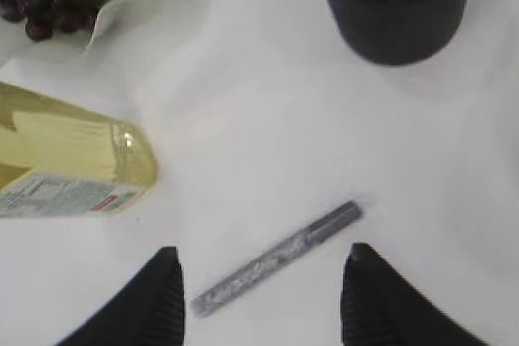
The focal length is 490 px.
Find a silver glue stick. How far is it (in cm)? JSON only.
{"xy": [278, 258], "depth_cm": 30.6}
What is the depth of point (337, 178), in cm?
31.2
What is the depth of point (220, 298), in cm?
31.4
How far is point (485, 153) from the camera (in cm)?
29.0
